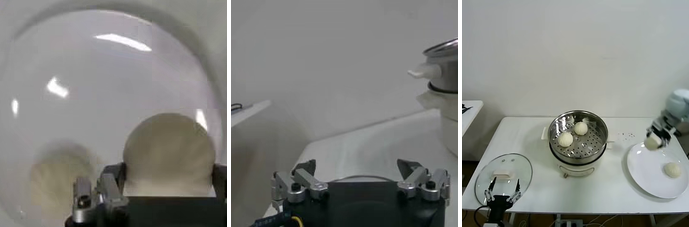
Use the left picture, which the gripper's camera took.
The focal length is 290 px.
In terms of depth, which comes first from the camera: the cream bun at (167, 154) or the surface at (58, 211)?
The cream bun at (167, 154)
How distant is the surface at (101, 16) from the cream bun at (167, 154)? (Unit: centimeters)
21.0 centimetres
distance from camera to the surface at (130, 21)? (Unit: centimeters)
35.2 centimetres
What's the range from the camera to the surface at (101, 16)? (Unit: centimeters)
35.4 centimetres
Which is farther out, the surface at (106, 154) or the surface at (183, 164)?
The surface at (106, 154)
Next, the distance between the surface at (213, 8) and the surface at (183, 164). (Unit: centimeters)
24.7 centimetres
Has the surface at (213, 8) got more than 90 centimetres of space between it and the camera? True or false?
False
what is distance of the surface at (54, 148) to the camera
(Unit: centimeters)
41.0 centimetres
